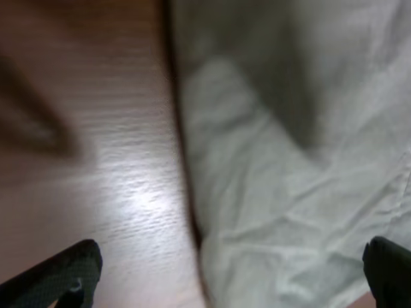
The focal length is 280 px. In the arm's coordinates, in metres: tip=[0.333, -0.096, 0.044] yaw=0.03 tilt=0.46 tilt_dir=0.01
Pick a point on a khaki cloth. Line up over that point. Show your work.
Khaki cloth: at (324, 171)
Where the gripper would land: (182, 176)
Offset right in the image ~ 0.094 m
Offset up in the image ~ -0.019 m
Image right, in the arm's axes = (cos(yaw), sin(yaw)) = (cos(0.03), sin(0.03)) = (1.000, 0.030)
Image up, in the arm's axes = (-sin(yaw), cos(yaw)) = (-0.030, 1.000)
Move = offset right * image right + offset up * image up = 0.094 * (1.000, 0.030) + (-0.019) * (-0.030, 1.000) = (0.095, -0.016) m
Goal = tip + move = (0.333, -0.096) + (0.095, -0.016) = (0.428, -0.112) m
Distance to move = sqrt(0.095**2 + (-0.016)**2) = 0.096 m
Lined up before moving (within 0.02 m)? 0.096 >= 0.02, so no
